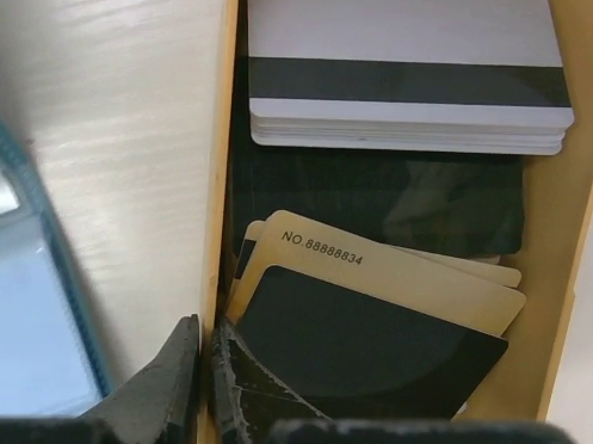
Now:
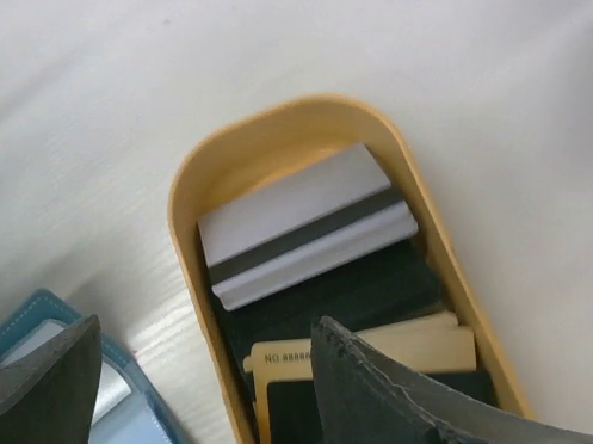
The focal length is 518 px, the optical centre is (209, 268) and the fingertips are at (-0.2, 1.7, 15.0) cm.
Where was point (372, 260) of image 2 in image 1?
[468, 161]
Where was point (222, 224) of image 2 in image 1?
out of view
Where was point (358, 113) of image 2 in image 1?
out of view
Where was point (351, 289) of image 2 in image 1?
[423, 185]
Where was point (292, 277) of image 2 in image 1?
[368, 139]
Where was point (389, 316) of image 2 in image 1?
[451, 244]
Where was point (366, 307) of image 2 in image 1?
[431, 220]
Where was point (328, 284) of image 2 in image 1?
[400, 164]
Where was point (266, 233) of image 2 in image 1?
[359, 51]
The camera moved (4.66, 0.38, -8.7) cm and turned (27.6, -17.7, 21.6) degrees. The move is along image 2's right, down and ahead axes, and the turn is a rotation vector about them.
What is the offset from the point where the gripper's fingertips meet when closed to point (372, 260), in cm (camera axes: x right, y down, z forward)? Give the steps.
In image 1: (468, 161)
Lens distortion: small
Corrected for the turn = (468, 161) rotated by (-27.6, 17.7, -21.6) degrees = (673, 274)
Shift in x = 673 - 372 = 301 px
Pixels from centre = 673 - 209 = 464 px
Depth = (focal length * move right - pixels from centre * move ahead) / shift = (518 * 4.66 - 464 * (-8.7)) / 301 = (2413.88 - (-4036.8)) / 301 = 6450.68 / 301 = 21.4 cm
Right of the camera = (x - centre x) * depth / focal length = (372 - 209) * 21.4 / 518 = 6.7 cm
Down from the camera = (y - centre y) * depth / focal length = (260 - 268) * 21.4 / 518 = -0.3 cm
From the fingertips = (right, down, depth) - fingertips = (6.7, -0.3, 21.4) - (-0.2, 1.7, 15.0) = (6.9, -2.0, 6.4) cm
Between the fingers? no
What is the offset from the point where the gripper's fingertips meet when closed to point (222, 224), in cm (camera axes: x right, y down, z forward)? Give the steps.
In image 1: out of view, so can't triangulate
Estimated depth ~ 24.1 cm
Right of the camera = (x - centre x) * depth / focal length = (222 - 209) * 24.1 / 518 = 0.6 cm
Down from the camera = (y - centre y) * depth / focal length = (224 - 268) * 24.1 / 518 = -2.0 cm
From the fingertips = (right, down, depth) - fingertips = (0.6, -2.0, 24.1) - (-0.2, 1.7, 15.0) = (0.8, -3.7, 9.1) cm
Between the fingers? no
